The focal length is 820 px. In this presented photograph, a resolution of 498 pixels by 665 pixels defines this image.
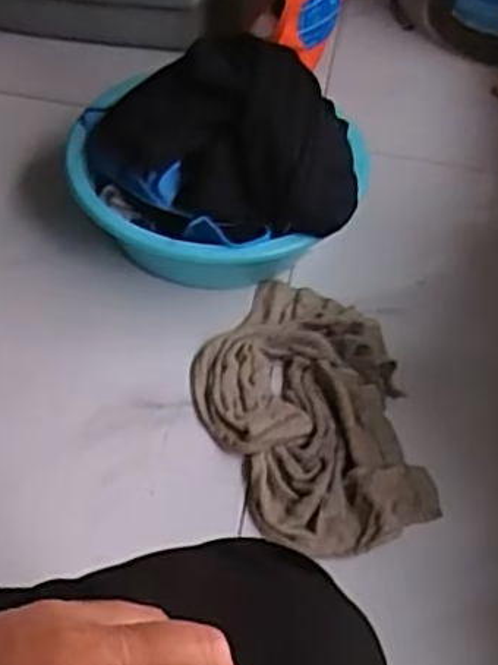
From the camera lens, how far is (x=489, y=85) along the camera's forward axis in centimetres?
127.8

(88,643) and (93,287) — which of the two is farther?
(93,287)

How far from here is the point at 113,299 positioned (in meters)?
0.986

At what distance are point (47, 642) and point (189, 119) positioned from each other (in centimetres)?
72.6

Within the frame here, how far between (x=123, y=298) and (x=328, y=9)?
22.66 inches

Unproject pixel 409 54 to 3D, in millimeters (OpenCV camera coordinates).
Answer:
(261, -453, 1304)

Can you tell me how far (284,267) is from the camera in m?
1.001

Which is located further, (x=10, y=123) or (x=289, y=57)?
(x=10, y=123)

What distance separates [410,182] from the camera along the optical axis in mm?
1136

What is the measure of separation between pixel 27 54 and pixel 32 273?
0.451m

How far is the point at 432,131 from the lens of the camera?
4.262ft

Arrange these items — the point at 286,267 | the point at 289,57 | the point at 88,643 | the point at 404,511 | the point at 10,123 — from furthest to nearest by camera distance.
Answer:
the point at 10,123, the point at 286,267, the point at 289,57, the point at 404,511, the point at 88,643

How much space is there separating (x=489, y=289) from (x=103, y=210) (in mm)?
522

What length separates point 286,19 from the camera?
3.740 ft

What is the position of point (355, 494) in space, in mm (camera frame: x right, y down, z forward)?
(101, 152, 818)

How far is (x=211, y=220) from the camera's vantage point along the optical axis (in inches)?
33.92

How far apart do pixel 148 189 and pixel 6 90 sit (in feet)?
1.371

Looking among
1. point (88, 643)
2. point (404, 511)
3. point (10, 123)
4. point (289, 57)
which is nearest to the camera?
point (88, 643)

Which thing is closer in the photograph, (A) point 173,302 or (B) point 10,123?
(A) point 173,302

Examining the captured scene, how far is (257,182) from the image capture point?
891 mm

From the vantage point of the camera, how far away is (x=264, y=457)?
2.725 feet

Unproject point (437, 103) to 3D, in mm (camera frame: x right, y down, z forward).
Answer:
(301, -369, 1295)

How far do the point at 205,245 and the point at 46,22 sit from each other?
607 millimetres
